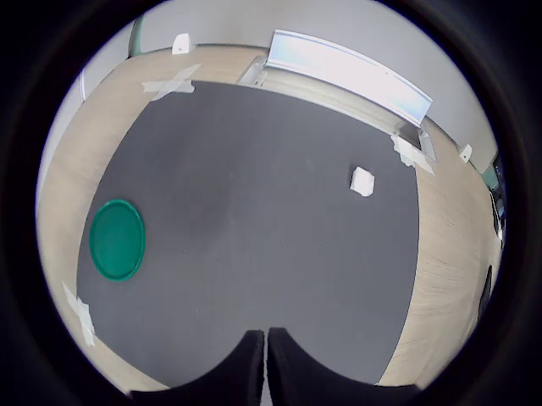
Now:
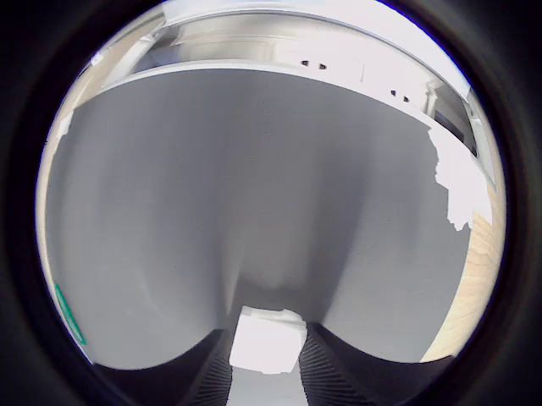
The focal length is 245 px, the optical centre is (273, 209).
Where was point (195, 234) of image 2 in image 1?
[333, 149]
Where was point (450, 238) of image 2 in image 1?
[404, 167]
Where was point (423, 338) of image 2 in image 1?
[411, 204]
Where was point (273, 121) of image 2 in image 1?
[348, 127]
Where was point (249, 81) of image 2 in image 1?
[338, 114]
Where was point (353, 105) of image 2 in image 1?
[367, 127]
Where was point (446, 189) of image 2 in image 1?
[398, 153]
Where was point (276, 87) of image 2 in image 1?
[346, 118]
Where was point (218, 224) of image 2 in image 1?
[340, 147]
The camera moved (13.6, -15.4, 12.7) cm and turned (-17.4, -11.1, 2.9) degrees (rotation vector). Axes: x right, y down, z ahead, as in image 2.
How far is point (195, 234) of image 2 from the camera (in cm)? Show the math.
Same point in image 1: (333, 149)
Lens distortion: small
With the camera's turn undone = (333, 149) rotated by (17.4, 11.1, -2.9) degrees = (394, 47)
Parallax in x = 394 - 195 = 199 px
Pixels from centre = 394 - 273 = 121 px
Depth = (focal length * move right - pixels from centre * move ahead) / parallax = (245 * 13.6 - 121 * 12.7) / 199 = (3332 - 1536.7) / 199 = 1795.3 / 199 = 9.0 cm
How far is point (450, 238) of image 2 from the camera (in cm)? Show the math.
Same point in image 1: (404, 167)
Lens distortion: too large to triangulate
Depth ~ 7.5 cm
